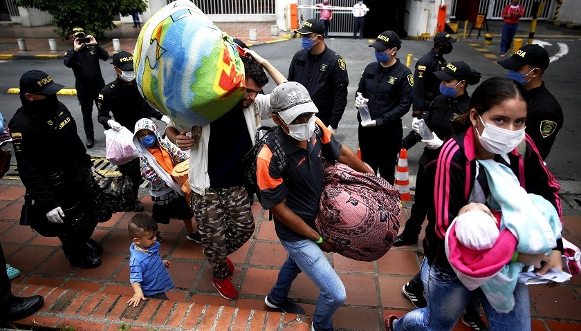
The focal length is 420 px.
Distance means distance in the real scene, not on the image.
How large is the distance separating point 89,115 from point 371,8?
16724mm

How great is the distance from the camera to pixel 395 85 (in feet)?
15.2

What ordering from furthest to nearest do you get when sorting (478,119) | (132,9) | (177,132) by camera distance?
(132,9) > (177,132) > (478,119)

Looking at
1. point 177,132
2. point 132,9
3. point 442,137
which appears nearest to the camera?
point 177,132

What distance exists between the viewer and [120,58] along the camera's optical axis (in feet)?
15.1

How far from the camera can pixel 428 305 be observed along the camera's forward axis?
2.54 meters

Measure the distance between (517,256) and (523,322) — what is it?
1.57 ft

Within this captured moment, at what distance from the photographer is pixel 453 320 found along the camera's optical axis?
8.16ft

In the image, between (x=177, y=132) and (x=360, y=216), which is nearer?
(x=360, y=216)

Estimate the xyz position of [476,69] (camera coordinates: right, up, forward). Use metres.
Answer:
(5.25, 2.72, 11.76)

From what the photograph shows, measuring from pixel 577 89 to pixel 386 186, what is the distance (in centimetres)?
972

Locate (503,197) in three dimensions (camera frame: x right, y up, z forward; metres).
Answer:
(1.03, -0.15, 2.02)

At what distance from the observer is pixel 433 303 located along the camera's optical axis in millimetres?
2477

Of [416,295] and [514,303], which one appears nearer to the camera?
[514,303]

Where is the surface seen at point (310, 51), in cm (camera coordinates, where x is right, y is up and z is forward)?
(24, 141, 513)

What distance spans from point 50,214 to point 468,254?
10.7 feet

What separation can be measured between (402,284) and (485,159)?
173cm

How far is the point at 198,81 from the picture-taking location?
2.42 metres

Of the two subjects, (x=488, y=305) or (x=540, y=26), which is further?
(x=540, y=26)

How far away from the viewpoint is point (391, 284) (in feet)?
11.8

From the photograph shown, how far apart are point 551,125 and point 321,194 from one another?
196cm

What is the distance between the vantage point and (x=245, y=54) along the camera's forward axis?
10.7ft

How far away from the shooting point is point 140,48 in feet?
8.23
